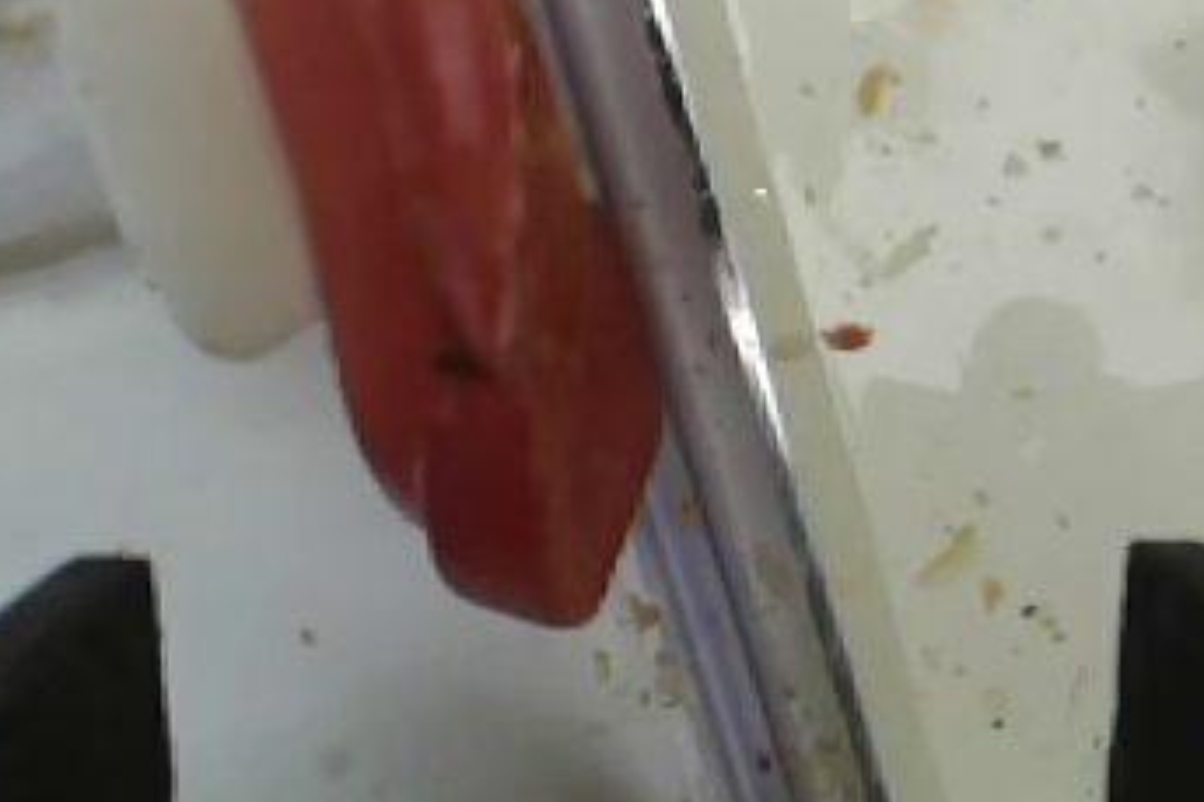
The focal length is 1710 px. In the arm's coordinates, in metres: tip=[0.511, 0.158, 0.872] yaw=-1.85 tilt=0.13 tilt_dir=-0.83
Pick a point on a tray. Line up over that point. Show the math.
Tray: pixel (719, 341)
Where the gripper would land: (603, 437)
Error right in the image ≈ 0.018 m
Error up in the image ≈ -0.004 m
Image right, in the arm's axes = (cos(yaw), sin(yaw)) = (cos(-1.85), sin(-1.85)) = (-0.276, -0.961)
Image up, in the arm's axes = (-sin(yaw), cos(yaw)) = (0.961, -0.276)
Move = error right × image right + error up × image up = 0.018 × (-0.276, -0.961) + (-0.004) × (0.961, -0.276) = (-0.009, -0.016) m
Target = tip + move = (0.511, 0.158) + (-0.009, -0.016) = (0.502, 0.142) m
Distance to move = √((-0.009)² + (-0.016)²) = 0.018 m
Lined up to begin with (within 0.02 m)? 0.018 < 0.02, so yes
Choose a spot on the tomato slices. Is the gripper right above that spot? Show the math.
Tomato slices: pixel (446, 327)
Where the gripper would land: (603, 437)
Error right in the image ≈ -0.014 m
Error up in the image ≈ 0.016 m
Image right, in the arm's axes = (cos(yaw), sin(yaw)) = (cos(-1.85), sin(-1.85)) = (-0.276, -0.961)
Image up, in the arm's axes = (-sin(yaw), cos(yaw)) = (0.961, -0.276)
Move = error right × image right + error up × image up = -0.014 × (-0.276, -0.961) + 0.016 × (0.961, -0.276) = (0.019, 0.009) m
Target = tip + move = (0.511, 0.158) + (0.019, 0.009) = (0.530, 0.167) m
Distance to move = √(0.019² + 0.009²) = 0.021 m
Lined up (within 0.02 m)? 0.021 ≥ 0.02, so no
